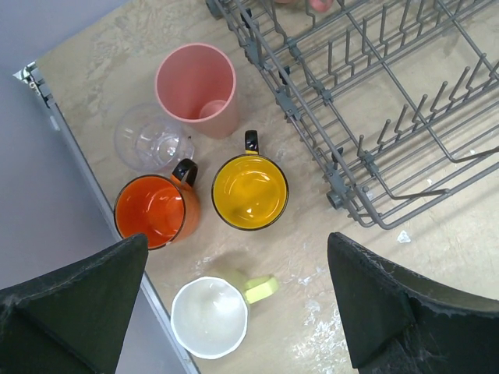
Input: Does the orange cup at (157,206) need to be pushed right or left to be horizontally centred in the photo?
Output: Right
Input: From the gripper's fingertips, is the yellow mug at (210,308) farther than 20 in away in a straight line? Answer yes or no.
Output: No
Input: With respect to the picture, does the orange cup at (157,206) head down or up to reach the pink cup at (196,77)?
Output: Up
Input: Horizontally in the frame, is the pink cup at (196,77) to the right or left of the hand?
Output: Left
